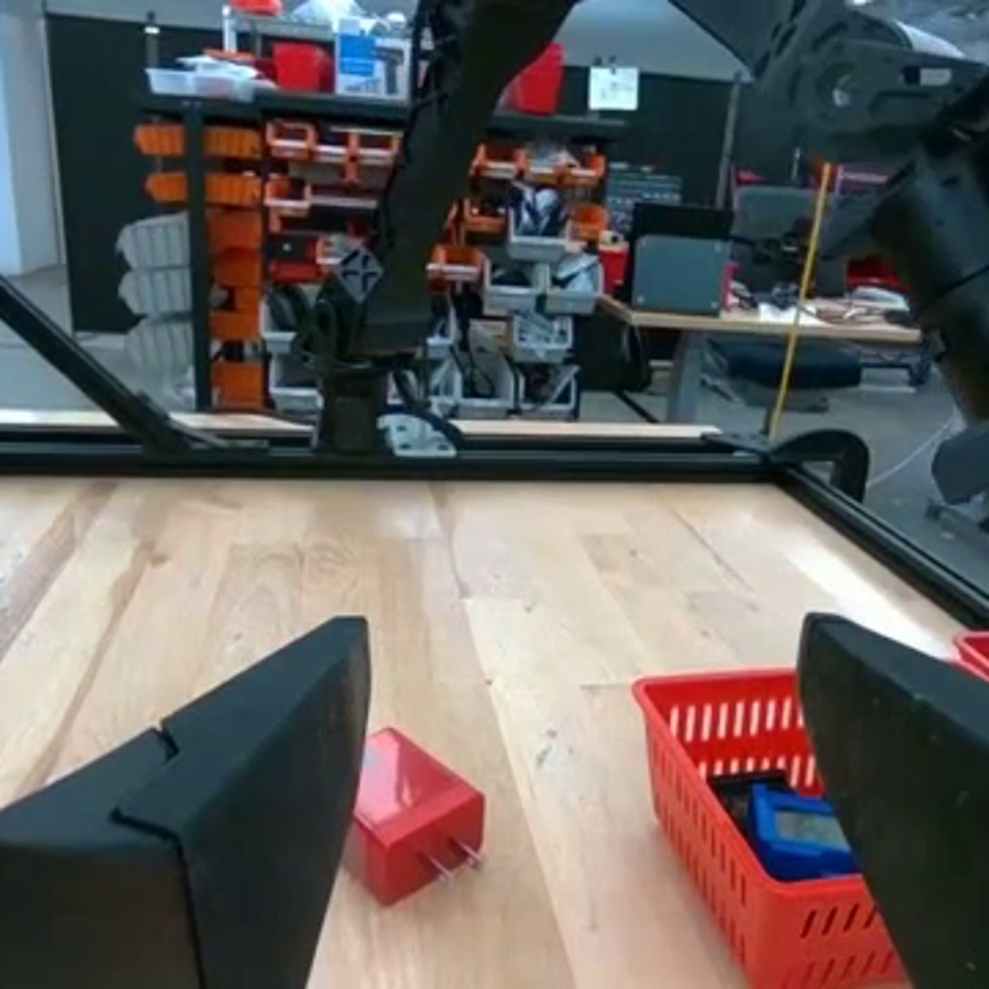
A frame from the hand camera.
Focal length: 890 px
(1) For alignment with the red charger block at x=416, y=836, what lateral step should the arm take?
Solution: Left: 3.9 centimetres
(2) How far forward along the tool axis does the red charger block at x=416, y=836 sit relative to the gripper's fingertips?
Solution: 15.0 centimetres
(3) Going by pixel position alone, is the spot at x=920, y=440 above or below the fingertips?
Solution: Above
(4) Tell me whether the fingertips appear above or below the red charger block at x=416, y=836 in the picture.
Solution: Above
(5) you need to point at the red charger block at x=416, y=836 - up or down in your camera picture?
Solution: Down
